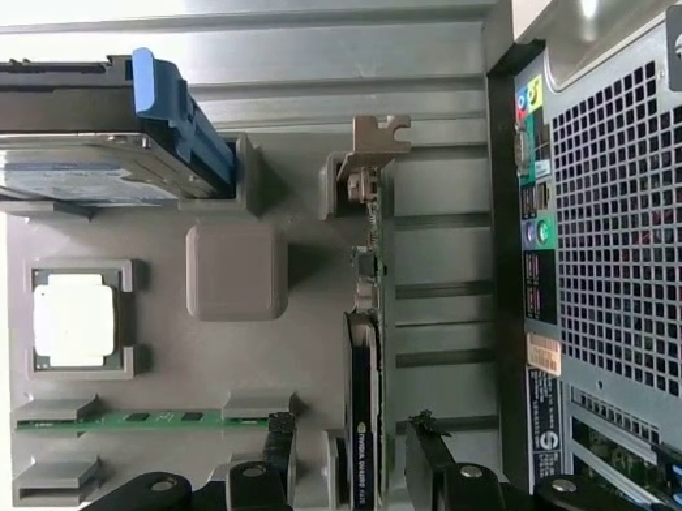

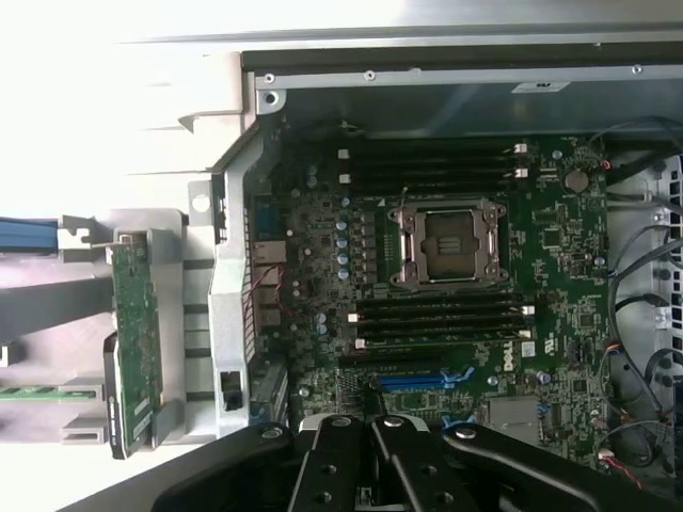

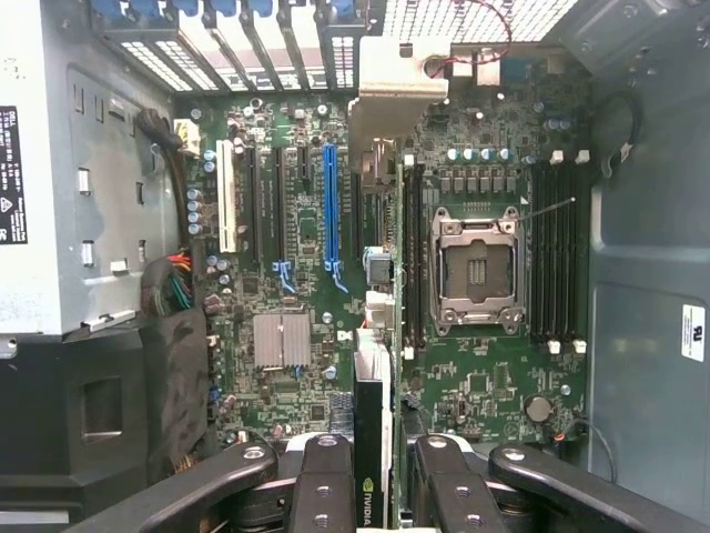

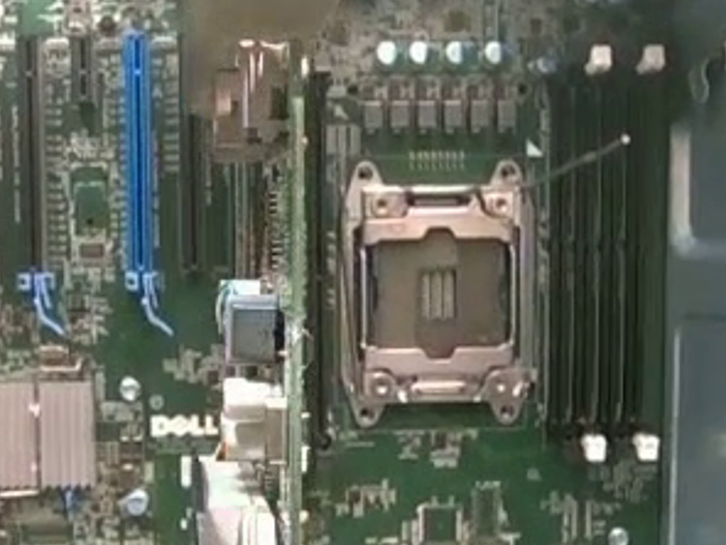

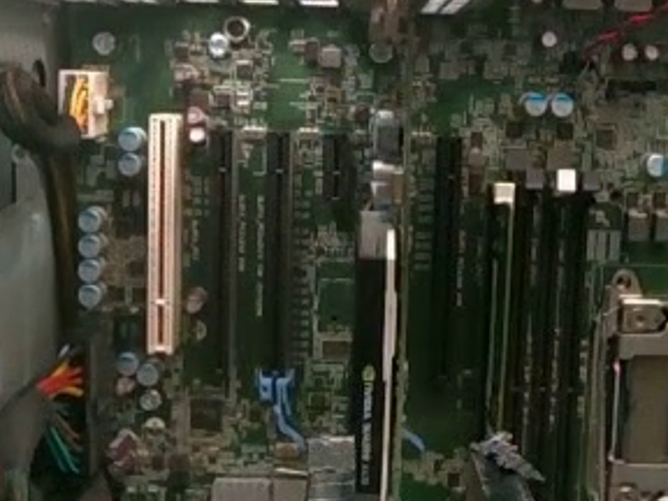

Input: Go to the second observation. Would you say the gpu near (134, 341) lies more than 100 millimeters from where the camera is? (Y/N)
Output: Y
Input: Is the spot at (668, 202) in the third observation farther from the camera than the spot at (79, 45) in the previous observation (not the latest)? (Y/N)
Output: N
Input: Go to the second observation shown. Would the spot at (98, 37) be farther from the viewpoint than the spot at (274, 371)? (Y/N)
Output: Y
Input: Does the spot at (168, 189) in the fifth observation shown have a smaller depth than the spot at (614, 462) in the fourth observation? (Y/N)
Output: Y
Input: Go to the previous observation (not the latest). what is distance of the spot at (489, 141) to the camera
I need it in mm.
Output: 393
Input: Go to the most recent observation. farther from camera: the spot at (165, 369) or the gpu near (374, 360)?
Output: spot at (165, 369)
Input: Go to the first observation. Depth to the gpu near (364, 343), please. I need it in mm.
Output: 216
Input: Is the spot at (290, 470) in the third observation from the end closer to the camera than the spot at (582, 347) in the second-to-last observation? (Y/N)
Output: Y
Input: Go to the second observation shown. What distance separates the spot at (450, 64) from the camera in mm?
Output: 210
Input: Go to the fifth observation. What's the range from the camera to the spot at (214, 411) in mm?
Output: 351
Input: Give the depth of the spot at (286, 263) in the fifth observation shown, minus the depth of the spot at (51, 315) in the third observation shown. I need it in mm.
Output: 128
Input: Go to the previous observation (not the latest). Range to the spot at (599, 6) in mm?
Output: 401
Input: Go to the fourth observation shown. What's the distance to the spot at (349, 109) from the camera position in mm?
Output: 383
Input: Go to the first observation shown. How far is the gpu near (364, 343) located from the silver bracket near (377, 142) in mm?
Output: 86
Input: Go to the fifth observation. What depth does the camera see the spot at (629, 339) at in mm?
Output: 337
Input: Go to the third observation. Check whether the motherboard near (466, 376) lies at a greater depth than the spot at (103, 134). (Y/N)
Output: Y
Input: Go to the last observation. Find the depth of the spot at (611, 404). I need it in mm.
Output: 343
